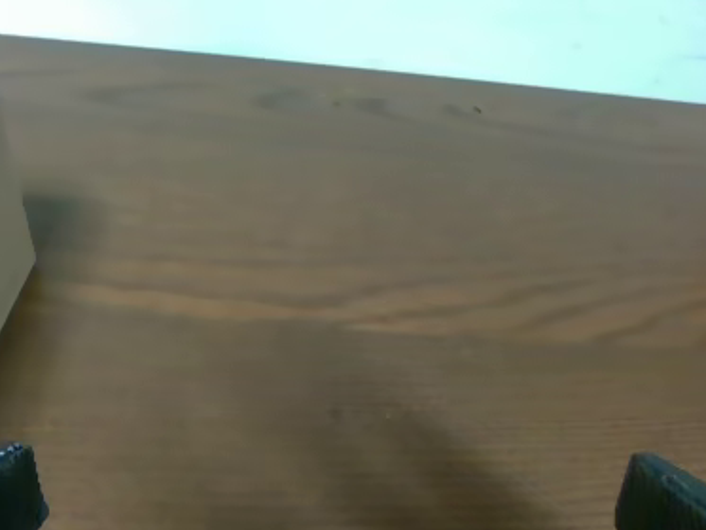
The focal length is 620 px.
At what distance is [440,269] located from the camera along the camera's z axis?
15.01 inches

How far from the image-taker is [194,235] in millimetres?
370

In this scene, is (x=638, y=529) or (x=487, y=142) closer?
(x=638, y=529)

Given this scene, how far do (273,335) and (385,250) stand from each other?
0.338 ft

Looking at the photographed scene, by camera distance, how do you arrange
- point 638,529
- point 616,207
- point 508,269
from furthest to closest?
point 616,207, point 508,269, point 638,529

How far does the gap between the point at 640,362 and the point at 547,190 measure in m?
0.170

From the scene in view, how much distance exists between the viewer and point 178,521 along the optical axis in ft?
0.775

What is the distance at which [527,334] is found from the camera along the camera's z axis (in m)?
0.348

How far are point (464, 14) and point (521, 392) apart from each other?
395 mm

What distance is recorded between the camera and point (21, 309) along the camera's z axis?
0.305 meters

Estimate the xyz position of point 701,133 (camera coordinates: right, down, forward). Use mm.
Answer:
(328, -124, 595)

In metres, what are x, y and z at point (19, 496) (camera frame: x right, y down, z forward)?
(-0.051, 0.036, 0.091)

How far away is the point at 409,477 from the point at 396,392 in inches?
1.82

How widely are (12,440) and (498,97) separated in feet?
1.641

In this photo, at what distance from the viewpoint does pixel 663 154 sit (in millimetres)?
548

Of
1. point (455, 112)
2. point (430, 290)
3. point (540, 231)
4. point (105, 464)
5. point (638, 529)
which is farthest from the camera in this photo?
point (455, 112)

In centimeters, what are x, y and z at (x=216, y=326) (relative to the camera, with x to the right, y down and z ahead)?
(-7.1, 3.2, 31.7)

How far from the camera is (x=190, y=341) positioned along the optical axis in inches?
12.05

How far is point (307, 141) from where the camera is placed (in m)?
0.477

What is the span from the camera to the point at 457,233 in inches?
16.24

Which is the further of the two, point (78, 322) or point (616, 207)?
point (616, 207)

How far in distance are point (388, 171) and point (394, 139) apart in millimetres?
52

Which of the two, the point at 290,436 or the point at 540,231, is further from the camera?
the point at 540,231
